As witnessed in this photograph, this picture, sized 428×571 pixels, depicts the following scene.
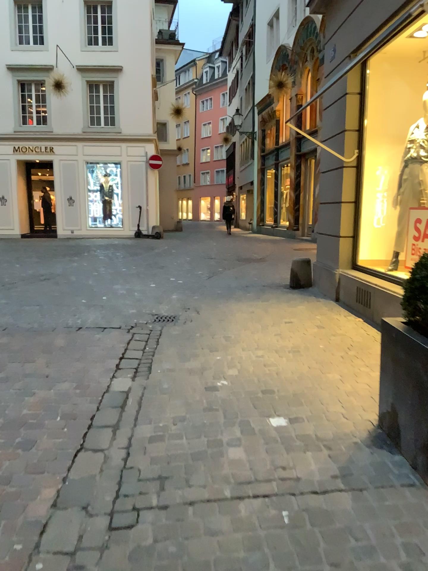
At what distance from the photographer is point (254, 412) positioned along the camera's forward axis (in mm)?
2758

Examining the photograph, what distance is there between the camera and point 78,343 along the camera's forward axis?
4.13 m

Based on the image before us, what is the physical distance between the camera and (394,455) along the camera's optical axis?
226 cm

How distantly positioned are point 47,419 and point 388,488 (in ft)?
6.00

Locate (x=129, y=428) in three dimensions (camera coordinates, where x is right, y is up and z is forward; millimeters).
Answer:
(-463, -824, 2623)

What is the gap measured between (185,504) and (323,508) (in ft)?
1.83

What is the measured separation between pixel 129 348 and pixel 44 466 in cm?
181

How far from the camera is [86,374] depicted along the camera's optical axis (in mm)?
3410

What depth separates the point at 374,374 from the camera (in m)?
3.30

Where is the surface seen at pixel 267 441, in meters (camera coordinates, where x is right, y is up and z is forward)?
(0.28, -0.83, 2.42)

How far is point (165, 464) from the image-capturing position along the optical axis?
2.26 m

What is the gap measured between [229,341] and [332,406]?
1473 millimetres

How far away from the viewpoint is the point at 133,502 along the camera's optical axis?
199 cm

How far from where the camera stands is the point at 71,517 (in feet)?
6.21

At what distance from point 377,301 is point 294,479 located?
306 cm

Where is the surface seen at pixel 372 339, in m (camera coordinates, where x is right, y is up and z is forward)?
(1.39, -0.52, 4.14)

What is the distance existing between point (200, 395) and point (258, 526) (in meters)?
1.27

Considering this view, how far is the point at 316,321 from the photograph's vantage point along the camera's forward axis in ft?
15.5
